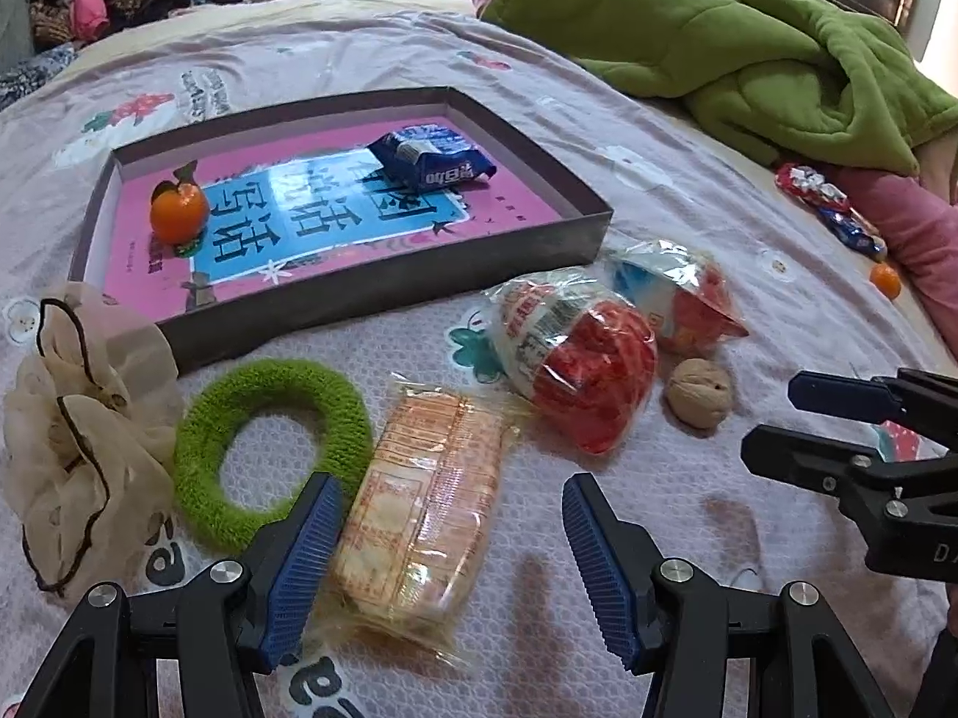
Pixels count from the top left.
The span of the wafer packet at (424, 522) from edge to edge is 0.039 metres.
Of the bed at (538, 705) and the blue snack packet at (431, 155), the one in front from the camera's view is the bed.
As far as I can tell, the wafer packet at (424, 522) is 0.119 metres from the camera.
